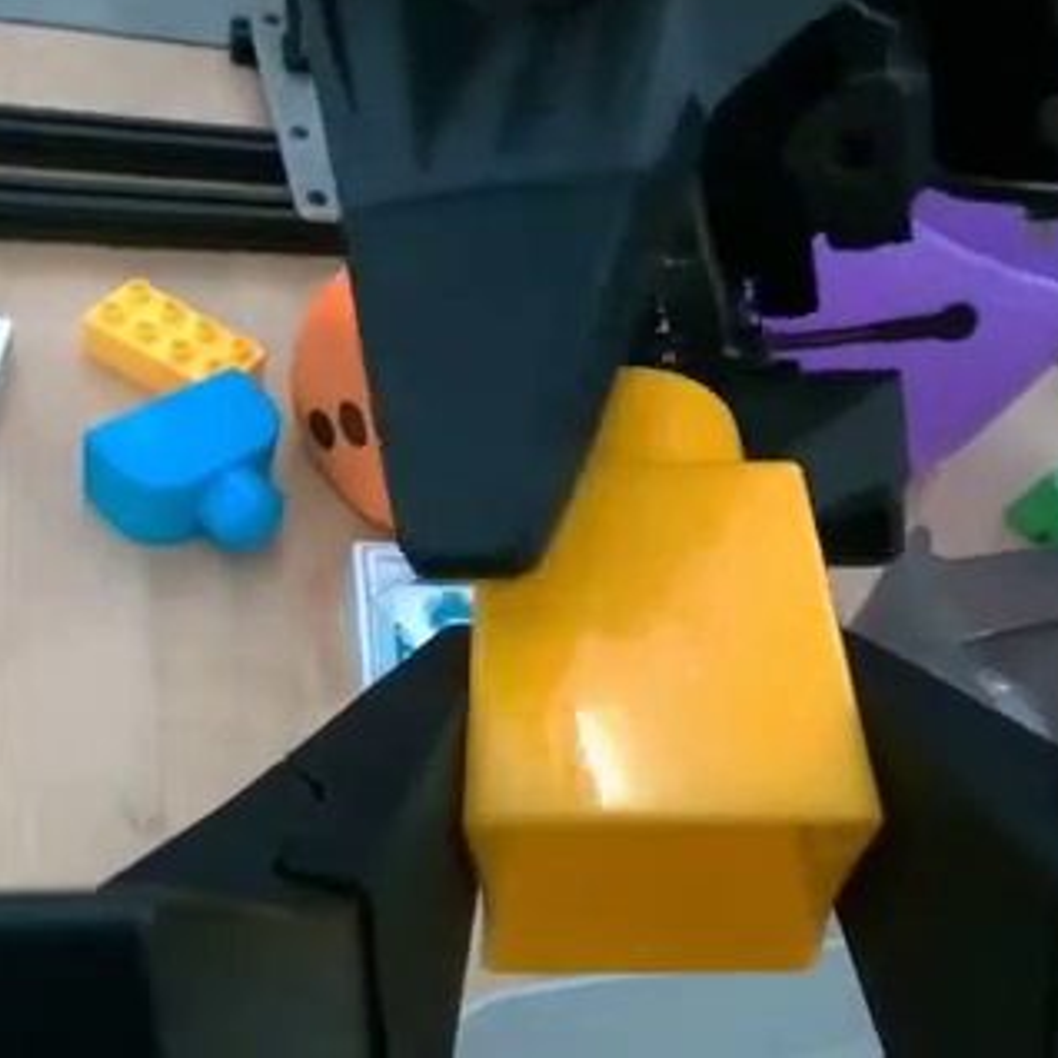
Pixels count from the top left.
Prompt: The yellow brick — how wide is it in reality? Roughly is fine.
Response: Just about 31 mm.

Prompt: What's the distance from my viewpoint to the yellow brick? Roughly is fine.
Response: Maybe 87 mm.

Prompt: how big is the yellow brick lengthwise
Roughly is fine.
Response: I'd guess 57 mm.

